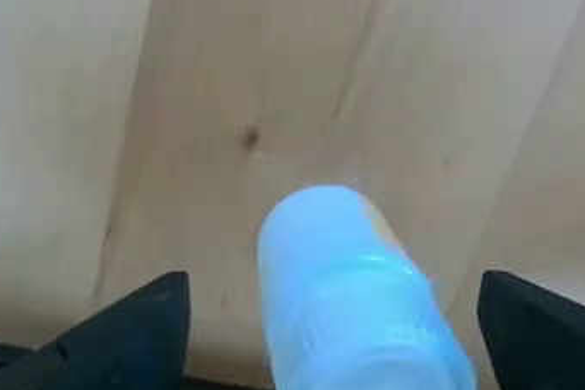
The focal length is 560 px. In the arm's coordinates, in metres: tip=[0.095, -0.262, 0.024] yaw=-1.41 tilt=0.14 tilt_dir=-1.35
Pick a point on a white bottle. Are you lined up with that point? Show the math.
White bottle: at (372, 368)
Where the gripper would land: (331, 300)
Error right in the picture ≈ 0.001 m
Error up in the picture ≈ 0.001 m
Picture right, in the arm's axes = (cos(yaw), sin(yaw)) = (cos(-1.41), sin(-1.41)) = (0.160, -0.987)
Picture up, in the arm's axes = (-sin(yaw), cos(yaw)) = (0.987, 0.160)
Move = error right * picture right + error up * picture up = 0.001 * (0.160, -0.987) + 0.001 * (0.987, 0.160) = (0.001, -0.001) m
Target = tip + move = (0.095, -0.262) + (0.001, -0.001) = (0.096, -0.263) m
Length of the move = sqrt(0.001^2 + (-0.001)^2) = 0.001 m
Lined up (within 0.02 m)? 0.001 < 0.02, so yes
